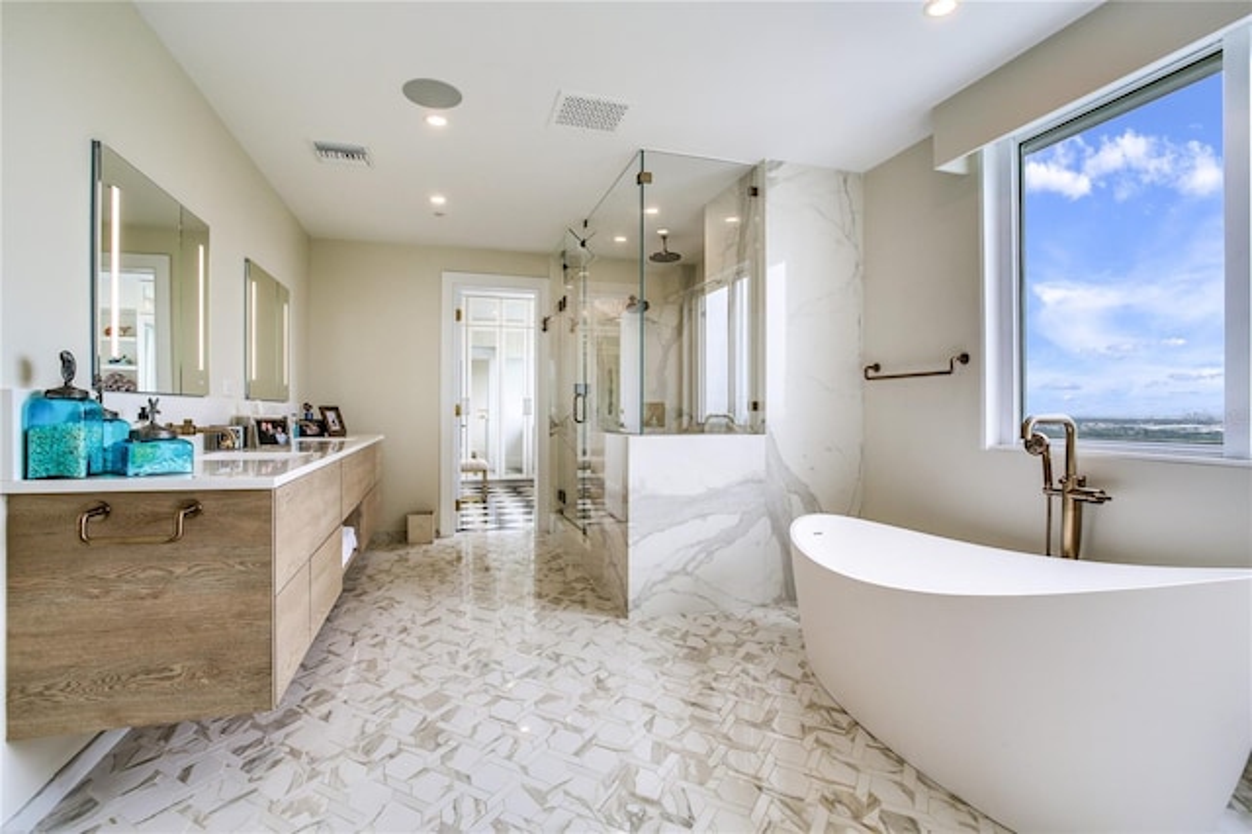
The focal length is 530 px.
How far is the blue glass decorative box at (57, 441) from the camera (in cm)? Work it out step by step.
Edges: (46, 391), (46, 479)
True size ≈ 21.8 cm
Size in the image = 479 − 391 = 88 px
Distance = focal length × true size ÷ size in the image = 530 × 21.8 ÷ 88 = 131.3 cm
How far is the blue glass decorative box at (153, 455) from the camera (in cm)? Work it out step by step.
Edges: (120, 459), (195, 456)
True size ≈ 19.6 cm
Size in the image = √((195 − 120)² + (459 − 456)²) = 75 px
Distance = focal length × true size ÷ size in the image = 530 × 19.6 ÷ 75 = 138.5 cm
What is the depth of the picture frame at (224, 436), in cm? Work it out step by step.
Edges: (202, 433), (247, 433)
True size ≈ 19.9 cm
Size in the image = 247 − 202 = 45 px
Distance = focal length × true size ÷ size in the image = 530 × 19.9 ÷ 45 = 234.4 cm
